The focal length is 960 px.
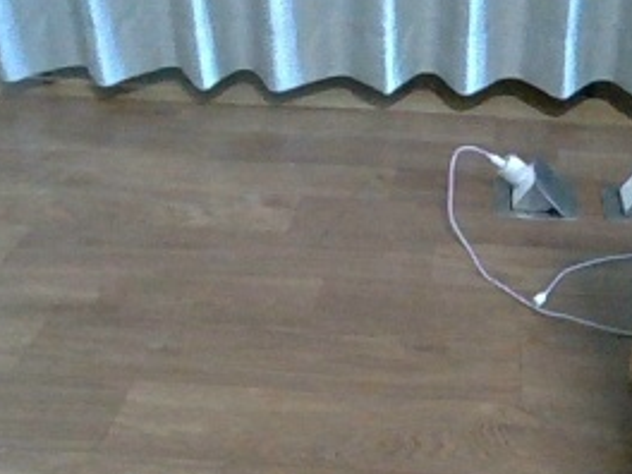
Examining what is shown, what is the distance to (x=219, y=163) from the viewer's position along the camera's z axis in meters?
1.537

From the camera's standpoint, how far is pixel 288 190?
1.441m

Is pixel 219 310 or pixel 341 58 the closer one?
pixel 219 310

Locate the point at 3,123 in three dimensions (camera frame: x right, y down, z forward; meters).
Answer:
(-0.518, -0.186, 1.717)

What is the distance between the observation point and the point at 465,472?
881mm

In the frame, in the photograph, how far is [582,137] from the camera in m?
1.584

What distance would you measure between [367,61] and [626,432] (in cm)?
95.9

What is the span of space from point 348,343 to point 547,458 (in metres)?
0.283

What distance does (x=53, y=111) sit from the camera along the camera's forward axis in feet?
5.767

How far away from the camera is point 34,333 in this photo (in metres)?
1.127

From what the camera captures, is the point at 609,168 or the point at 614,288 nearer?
the point at 614,288

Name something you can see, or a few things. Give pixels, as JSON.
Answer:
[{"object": "white cable", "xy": [482, 271]}]

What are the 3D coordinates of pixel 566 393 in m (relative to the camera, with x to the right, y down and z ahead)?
(0.264, 0.165, 0.978)

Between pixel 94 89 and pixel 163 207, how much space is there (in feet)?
1.748

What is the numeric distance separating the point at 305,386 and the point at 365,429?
0.095 meters

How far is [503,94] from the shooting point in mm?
1773

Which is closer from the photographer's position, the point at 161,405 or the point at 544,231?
the point at 161,405

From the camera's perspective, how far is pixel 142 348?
1093mm
